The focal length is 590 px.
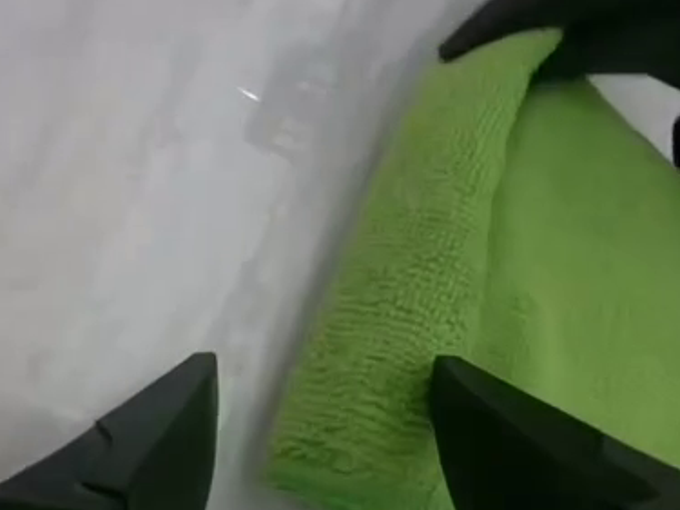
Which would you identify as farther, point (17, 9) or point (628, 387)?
point (628, 387)

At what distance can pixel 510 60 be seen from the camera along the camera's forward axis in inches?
6.60

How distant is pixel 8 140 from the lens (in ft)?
0.38

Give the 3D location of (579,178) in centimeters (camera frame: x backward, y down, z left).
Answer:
(-19.2, -2.3, -7.3)

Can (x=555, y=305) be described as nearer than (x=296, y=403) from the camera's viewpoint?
No

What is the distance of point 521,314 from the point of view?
0.525 ft

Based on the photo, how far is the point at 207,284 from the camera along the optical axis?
0.422 ft

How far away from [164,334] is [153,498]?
0.06 meters

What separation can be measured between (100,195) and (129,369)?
0.04 metres

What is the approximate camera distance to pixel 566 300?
173mm

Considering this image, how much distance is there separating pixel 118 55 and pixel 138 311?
6.3 centimetres

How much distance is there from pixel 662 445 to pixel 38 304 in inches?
6.57

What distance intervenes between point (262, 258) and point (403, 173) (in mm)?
41

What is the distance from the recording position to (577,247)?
18.2cm

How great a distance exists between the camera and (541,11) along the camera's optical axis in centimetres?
17.0

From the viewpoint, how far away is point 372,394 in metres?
0.11

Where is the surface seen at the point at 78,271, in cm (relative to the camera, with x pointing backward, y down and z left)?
(-11.4, 0.3, 5.4)

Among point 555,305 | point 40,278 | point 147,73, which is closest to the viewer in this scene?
point 40,278

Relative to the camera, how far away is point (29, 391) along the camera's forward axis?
10.2 cm

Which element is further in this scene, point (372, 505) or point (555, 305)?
point (555, 305)

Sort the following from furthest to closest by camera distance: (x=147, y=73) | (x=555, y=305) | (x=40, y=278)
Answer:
(x=555, y=305)
(x=147, y=73)
(x=40, y=278)

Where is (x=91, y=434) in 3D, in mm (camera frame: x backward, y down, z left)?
(-66, 21, 30)
